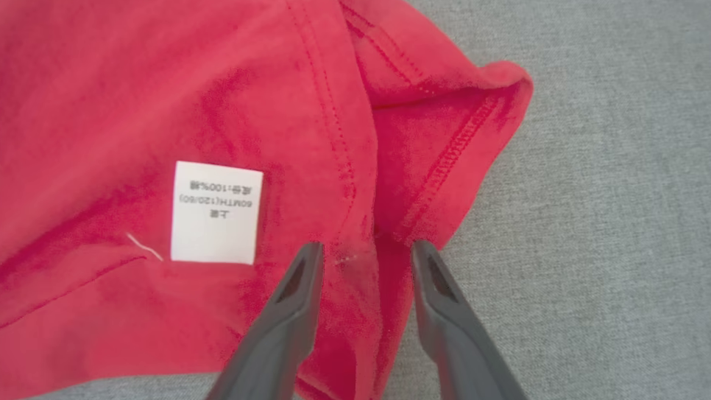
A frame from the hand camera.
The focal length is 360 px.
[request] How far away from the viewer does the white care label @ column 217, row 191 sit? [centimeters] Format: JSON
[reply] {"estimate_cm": 12.7}
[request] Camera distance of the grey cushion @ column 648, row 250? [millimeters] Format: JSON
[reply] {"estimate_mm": 145}
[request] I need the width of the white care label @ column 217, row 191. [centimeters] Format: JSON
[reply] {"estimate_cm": 2.8}
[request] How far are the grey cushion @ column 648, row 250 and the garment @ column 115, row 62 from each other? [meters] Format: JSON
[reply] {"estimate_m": 0.231}
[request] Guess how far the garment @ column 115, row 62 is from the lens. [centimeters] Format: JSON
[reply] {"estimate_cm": 14.5}
